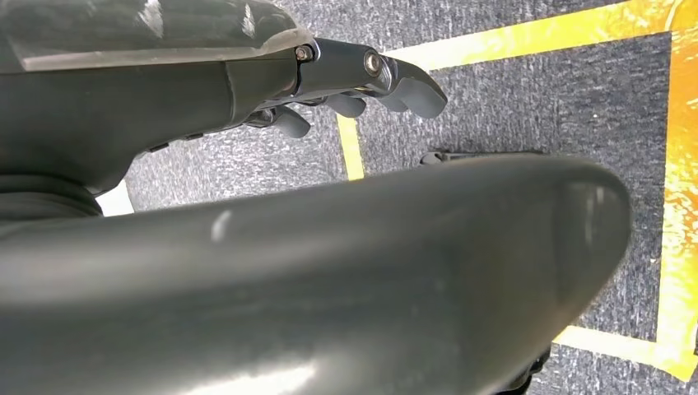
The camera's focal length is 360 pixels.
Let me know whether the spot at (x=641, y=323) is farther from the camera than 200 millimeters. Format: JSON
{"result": true}
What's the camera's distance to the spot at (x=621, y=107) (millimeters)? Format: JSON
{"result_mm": 280}
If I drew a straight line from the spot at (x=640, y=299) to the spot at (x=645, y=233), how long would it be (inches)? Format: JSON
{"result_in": 2.6}
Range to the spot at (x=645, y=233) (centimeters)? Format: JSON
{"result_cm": 29.8}
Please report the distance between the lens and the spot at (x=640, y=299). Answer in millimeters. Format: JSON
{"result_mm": 316}
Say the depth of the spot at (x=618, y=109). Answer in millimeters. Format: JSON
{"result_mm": 281}
